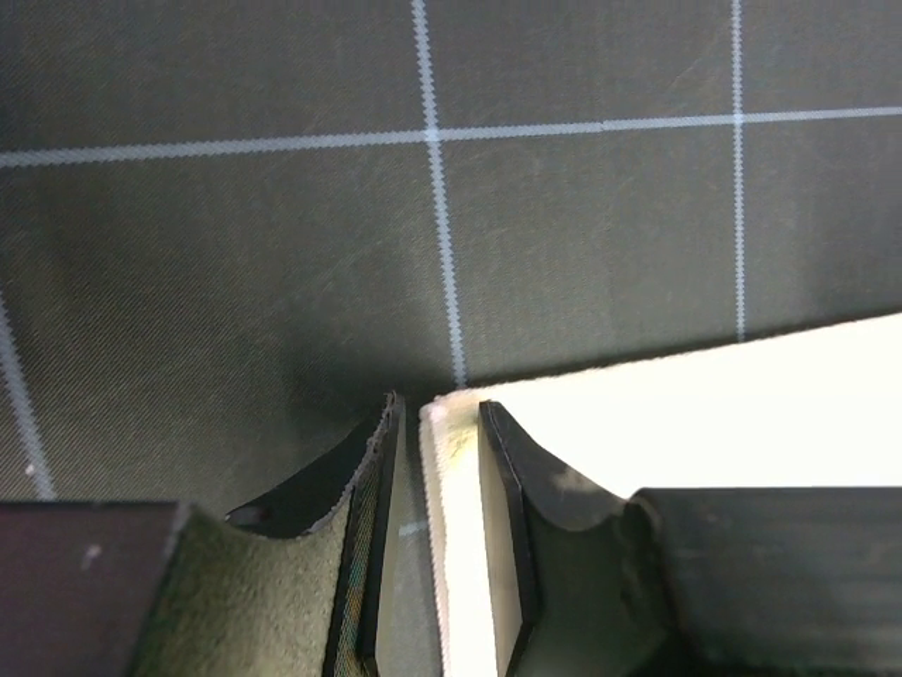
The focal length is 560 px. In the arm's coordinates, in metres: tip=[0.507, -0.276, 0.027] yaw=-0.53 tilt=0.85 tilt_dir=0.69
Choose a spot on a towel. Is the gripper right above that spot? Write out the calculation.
Towel: pixel (797, 409)
Spot straight below the gripper: (433, 405)
Offset right in the picture ≈ 0.142 m
Offset up in the picture ≈ -0.012 m
Picture right, in the arm's axes = (cos(yaw), sin(yaw)) = (cos(-0.53), sin(-0.53)) = (0.863, -0.506)
Picture up, in the arm's axes = (-sin(yaw), cos(yaw)) = (0.506, 0.863)
Move = offset right × picture right + offset up × picture up = 0.142 × (0.863, -0.506) + (-0.012) × (0.506, 0.863) = (0.116, -0.082) m
New position = tip + move = (0.507, -0.276) + (0.116, -0.082) = (0.623, -0.358) m
Distance to move = √(0.116² + (-0.082)²) = 0.142 m
Lined up (within 0.02 m)? 0.142 ≥ 0.02, so no
